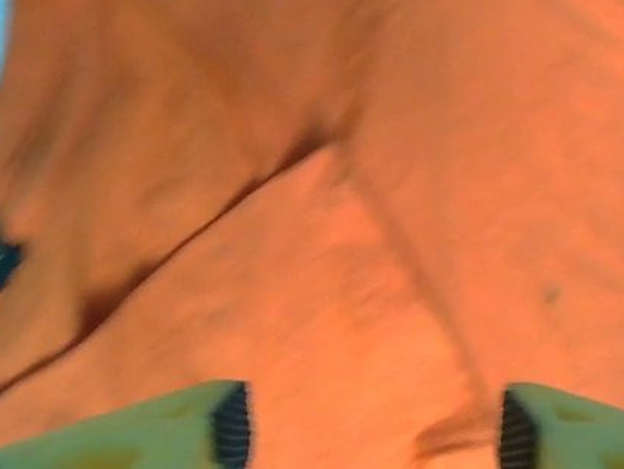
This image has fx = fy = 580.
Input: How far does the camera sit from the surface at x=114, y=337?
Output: 18.5 centimeters
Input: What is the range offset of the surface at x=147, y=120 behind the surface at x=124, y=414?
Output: 9.5 centimeters
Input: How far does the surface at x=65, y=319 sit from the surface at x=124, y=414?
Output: 10.8 centimeters
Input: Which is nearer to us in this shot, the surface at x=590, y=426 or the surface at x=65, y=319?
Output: the surface at x=590, y=426
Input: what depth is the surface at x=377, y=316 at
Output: 22.0 centimeters
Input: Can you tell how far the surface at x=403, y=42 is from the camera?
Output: 20.1 centimeters
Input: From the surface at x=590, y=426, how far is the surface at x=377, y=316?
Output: 14.8 centimeters
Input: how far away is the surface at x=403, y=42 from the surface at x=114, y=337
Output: 13.6 centimeters
